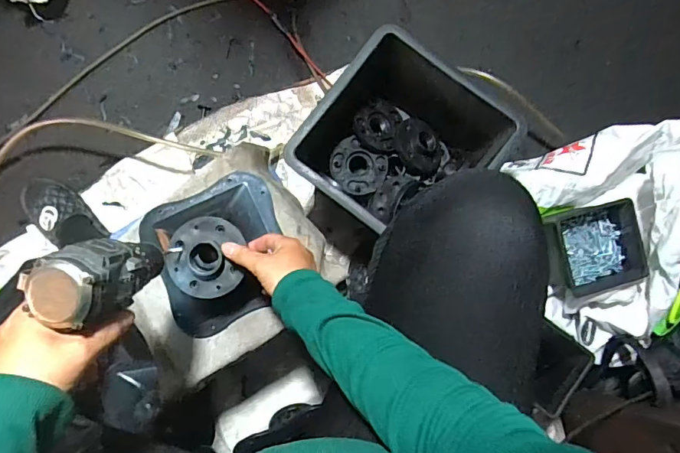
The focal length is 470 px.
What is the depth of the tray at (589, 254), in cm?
74.9
